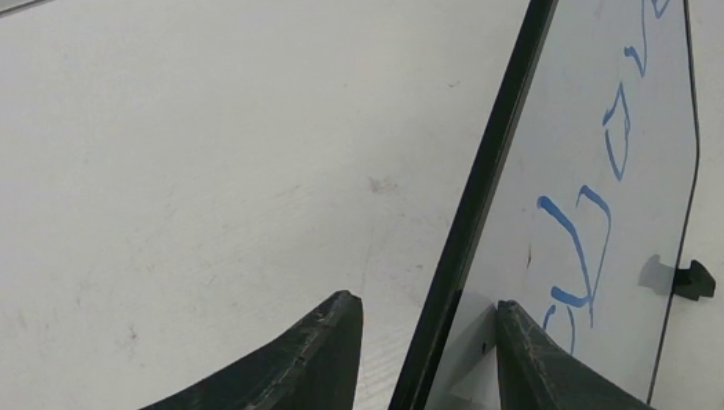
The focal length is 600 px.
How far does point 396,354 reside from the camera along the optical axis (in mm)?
395

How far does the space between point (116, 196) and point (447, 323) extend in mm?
382

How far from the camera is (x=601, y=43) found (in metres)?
0.197

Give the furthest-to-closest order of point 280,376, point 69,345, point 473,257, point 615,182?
point 69,345
point 615,182
point 473,257
point 280,376

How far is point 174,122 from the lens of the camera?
47.5 cm

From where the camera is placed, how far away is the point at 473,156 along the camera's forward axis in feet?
1.467

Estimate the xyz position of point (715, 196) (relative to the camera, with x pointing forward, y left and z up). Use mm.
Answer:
(419, -267, 7)

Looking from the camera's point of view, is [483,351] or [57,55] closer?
[483,351]

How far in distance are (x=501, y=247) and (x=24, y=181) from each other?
42.2 cm

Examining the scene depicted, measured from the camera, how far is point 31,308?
428 mm

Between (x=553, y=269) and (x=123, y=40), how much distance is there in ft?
1.418

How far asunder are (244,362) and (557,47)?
11.9cm

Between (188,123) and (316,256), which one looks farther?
(188,123)

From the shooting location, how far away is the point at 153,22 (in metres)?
0.512

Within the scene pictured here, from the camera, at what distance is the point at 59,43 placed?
1.673 feet

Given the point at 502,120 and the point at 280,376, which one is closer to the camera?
the point at 280,376

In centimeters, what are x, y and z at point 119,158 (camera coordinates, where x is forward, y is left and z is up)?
(46.6, 17.5, 3.3)

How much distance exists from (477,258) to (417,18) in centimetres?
40.0

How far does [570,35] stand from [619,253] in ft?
0.408

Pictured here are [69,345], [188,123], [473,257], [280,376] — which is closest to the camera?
[280,376]

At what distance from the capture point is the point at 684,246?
0.407 meters

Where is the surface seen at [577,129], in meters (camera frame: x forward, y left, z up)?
(0.186, -0.069, 0.024)

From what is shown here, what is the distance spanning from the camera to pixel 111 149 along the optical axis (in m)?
0.470
